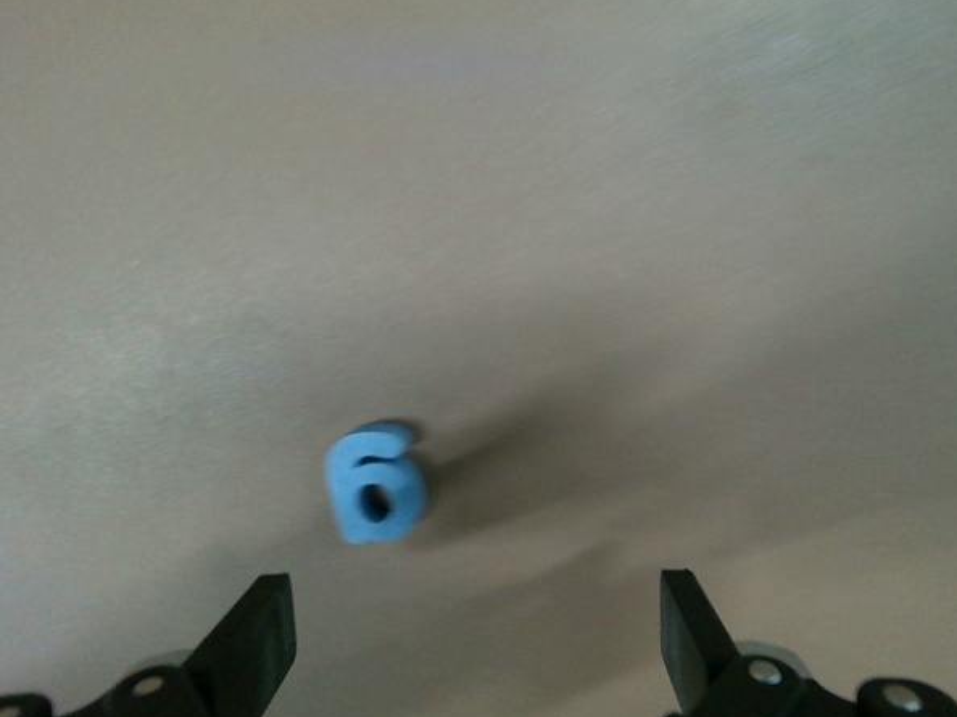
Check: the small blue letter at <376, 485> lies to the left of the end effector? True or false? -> True.
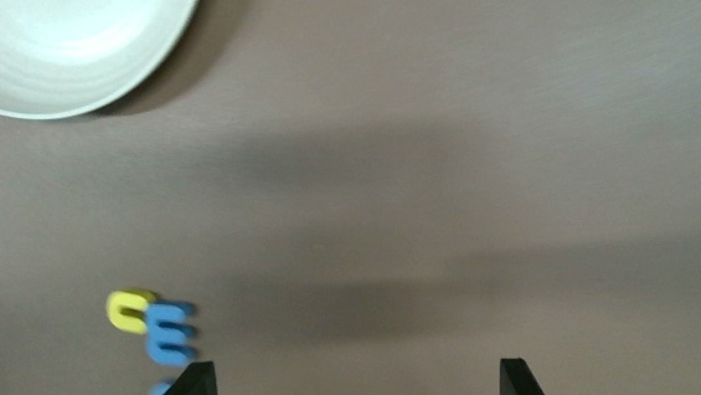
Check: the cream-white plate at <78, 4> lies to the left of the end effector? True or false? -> True.
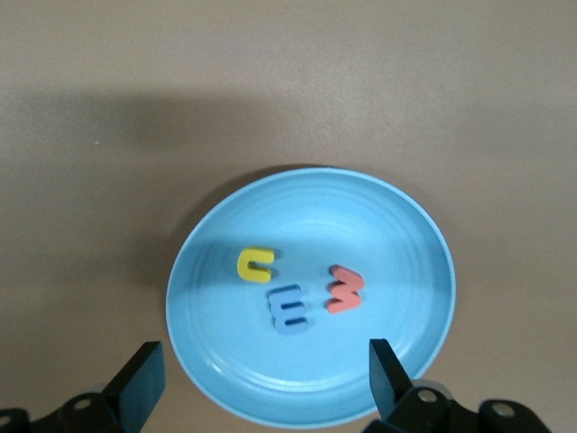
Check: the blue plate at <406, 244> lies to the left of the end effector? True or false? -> False.
